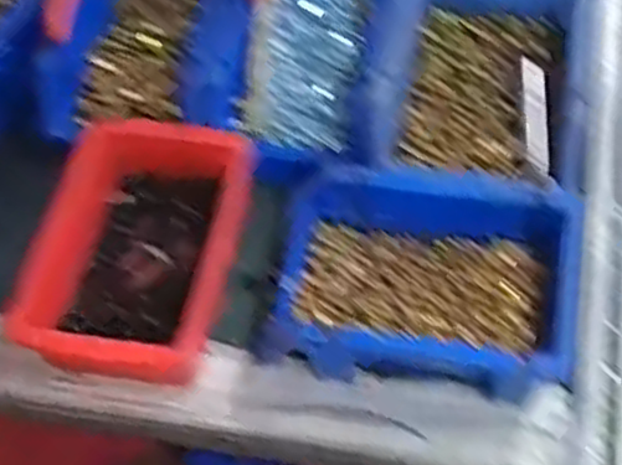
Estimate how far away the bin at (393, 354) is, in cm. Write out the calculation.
Edges: (277, 281), (578, 281)
Actual span ≈ 16.7 cm
Apparent span = 578 - 277 = 301 px
Focal length ≈ 890 px
Depth = focal length · actual span / apparent span = 890 · 16.7 / 301 = 49.4 cm
